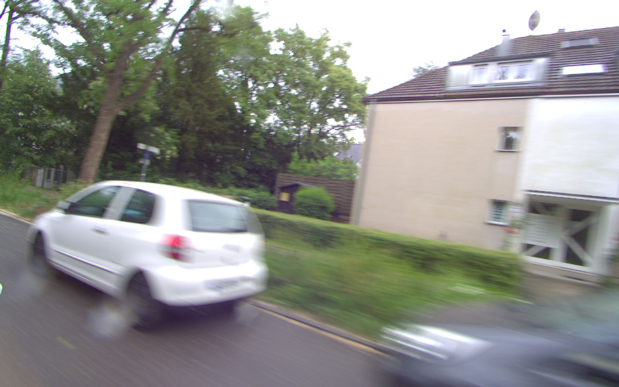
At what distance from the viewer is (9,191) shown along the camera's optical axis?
13054mm

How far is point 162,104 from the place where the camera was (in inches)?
750

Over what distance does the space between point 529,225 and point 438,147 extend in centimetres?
427

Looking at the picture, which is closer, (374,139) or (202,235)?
(202,235)

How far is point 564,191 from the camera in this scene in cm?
1109

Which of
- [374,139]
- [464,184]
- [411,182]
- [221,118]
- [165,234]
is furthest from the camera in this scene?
[221,118]

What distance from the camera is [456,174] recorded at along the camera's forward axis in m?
12.9

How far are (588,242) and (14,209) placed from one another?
2085cm

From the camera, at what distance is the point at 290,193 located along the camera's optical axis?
17250 mm

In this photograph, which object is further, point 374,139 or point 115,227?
point 374,139

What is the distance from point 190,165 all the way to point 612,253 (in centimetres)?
1984

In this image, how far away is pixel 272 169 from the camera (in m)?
25.3

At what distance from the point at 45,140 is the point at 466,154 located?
26739 millimetres

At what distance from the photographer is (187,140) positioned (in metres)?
18.3

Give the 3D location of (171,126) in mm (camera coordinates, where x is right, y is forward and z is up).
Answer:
(-7773, 18565, 3633)

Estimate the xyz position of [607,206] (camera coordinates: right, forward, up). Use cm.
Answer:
(937, 1030, -40)

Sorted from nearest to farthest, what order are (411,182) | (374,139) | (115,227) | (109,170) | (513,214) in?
(115,227), (513,214), (411,182), (374,139), (109,170)

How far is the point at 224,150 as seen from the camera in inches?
792

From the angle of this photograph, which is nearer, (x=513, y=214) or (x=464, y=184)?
(x=513, y=214)

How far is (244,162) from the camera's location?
936 inches

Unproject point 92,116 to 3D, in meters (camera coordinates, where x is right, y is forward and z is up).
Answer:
(-11.19, 16.97, 3.84)

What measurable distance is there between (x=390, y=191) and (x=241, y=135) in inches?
454

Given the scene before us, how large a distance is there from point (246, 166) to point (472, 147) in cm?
1512
